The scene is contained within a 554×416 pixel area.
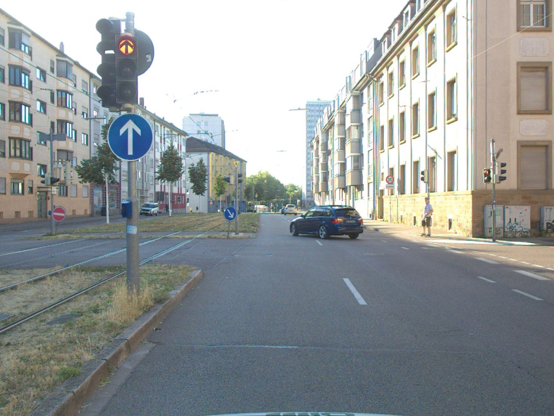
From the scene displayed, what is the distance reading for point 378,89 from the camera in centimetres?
4509

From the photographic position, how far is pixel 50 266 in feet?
42.7

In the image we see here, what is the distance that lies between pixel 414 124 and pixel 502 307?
2775cm

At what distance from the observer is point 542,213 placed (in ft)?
82.0

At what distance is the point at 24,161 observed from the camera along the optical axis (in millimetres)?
45525

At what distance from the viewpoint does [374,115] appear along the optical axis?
4624cm

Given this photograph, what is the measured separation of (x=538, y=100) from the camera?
25332mm

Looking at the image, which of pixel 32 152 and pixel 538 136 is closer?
pixel 538 136

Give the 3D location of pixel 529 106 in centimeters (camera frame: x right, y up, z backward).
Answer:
(1148, 439, -2532)

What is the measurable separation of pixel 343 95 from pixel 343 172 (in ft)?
28.9

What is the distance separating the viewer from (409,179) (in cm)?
3567

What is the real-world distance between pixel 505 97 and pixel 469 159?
304cm

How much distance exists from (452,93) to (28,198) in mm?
36318

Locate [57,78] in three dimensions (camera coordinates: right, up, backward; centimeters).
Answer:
(-2134, 1194, -5438)

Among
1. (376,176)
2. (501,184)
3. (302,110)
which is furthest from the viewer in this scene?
(376,176)

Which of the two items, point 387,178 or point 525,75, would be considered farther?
point 387,178

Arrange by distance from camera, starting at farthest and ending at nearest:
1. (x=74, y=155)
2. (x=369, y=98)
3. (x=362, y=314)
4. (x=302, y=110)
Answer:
1. (x=74, y=155)
2. (x=369, y=98)
3. (x=302, y=110)
4. (x=362, y=314)

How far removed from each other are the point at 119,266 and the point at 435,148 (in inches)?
869

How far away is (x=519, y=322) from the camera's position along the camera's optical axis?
292 inches

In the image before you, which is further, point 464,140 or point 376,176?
point 376,176

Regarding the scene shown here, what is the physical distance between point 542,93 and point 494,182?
5.37 meters

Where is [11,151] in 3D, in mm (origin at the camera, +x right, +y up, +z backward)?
(-21254, 4329, -44897)

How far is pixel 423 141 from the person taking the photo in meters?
32.7
